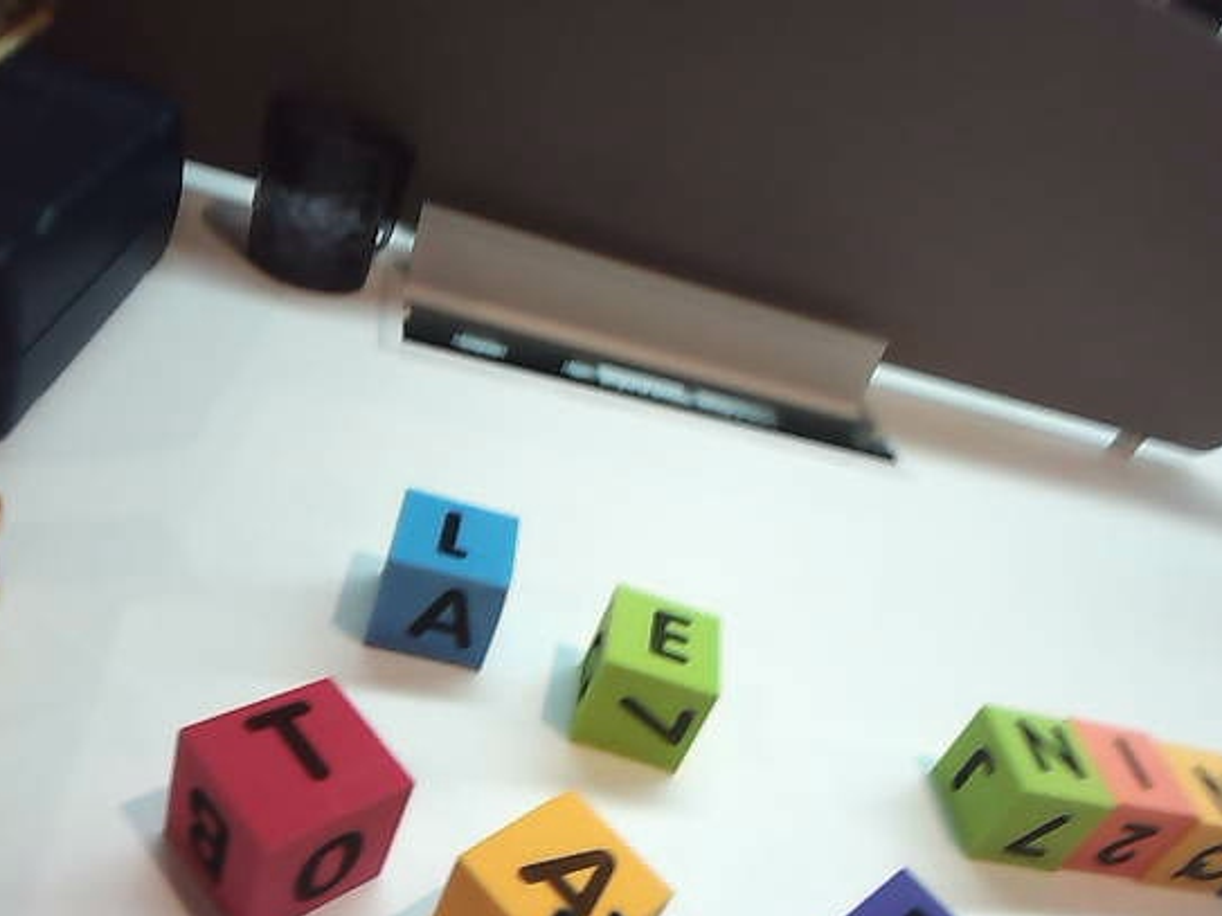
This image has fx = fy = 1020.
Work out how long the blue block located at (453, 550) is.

about 68 mm

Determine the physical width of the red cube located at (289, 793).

about 71 mm

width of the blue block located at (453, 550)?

about 48 mm

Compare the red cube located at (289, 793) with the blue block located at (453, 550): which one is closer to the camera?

the red cube

